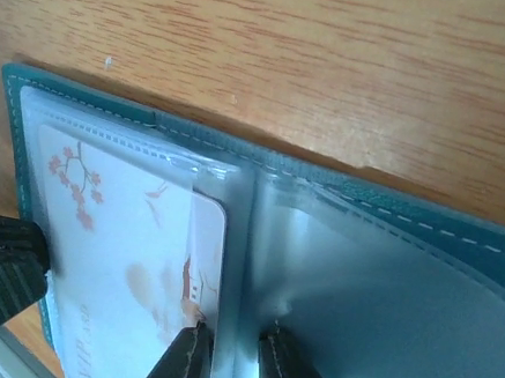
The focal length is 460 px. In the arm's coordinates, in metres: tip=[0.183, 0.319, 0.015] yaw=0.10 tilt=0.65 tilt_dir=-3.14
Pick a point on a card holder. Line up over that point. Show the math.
Card holder: pixel (452, 326)
Where the gripper would land: (237, 348)
Error right in the picture ≈ 0.038 m
Error up in the picture ≈ 0.022 m
Picture right, in the arm's axes = (cos(yaw), sin(yaw)) = (cos(0.10), sin(0.10)) = (0.995, 0.100)
Picture up, in the arm's axes = (-sin(yaw), cos(yaw)) = (-0.100, 0.995)
Move = error right × picture right + error up × picture up = 0.038 × (0.995, 0.100) + 0.022 × (-0.100, 0.995) = (0.036, 0.026) m
Target = tip + move = (0.183, 0.319) + (0.036, 0.026) = (0.219, 0.345) m
Distance to move = √(0.036² + 0.026²) = 0.044 m
Already lined up (within 0.02 m)? 0.044 ≥ 0.02, so no
